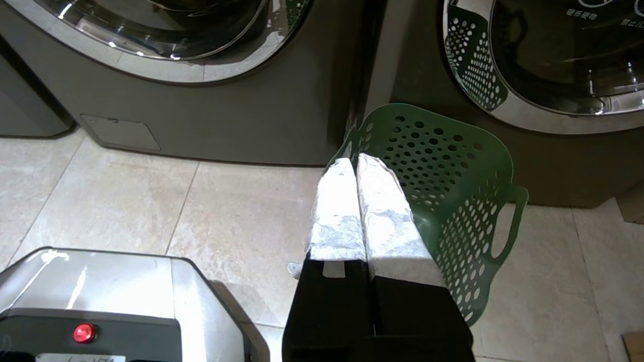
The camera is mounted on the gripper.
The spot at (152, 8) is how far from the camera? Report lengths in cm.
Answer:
Estimated at 56.9cm.
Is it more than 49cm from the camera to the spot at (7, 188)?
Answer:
yes
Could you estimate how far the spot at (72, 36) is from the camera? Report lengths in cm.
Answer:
Maybe 61.3cm.
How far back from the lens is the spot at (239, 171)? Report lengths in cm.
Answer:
Roughly 93.3cm from the viewpoint.
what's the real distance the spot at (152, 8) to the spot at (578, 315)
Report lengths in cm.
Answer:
102.1cm or so.
